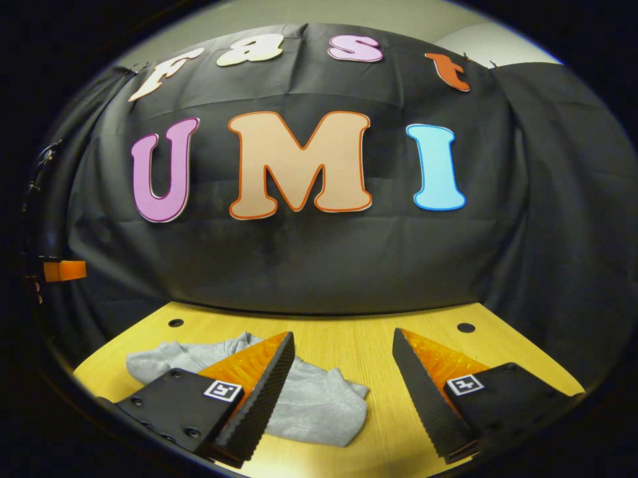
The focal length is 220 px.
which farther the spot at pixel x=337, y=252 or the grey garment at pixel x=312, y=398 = spot at pixel x=337, y=252
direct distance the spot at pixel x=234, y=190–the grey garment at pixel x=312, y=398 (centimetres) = 52.9
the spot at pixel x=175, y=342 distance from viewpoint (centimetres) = 40.8
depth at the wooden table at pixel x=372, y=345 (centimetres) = 48.1
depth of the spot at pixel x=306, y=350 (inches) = 18.7
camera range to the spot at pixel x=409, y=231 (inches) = 20.0
